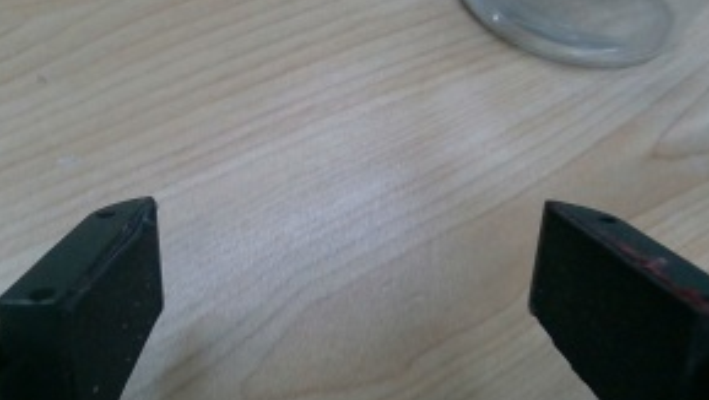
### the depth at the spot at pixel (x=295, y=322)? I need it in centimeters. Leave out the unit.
11.7

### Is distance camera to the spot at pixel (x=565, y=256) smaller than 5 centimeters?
No

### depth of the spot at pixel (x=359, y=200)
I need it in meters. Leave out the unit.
0.137

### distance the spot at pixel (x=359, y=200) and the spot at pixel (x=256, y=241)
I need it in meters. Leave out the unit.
0.029

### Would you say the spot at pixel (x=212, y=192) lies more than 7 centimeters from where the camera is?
Yes

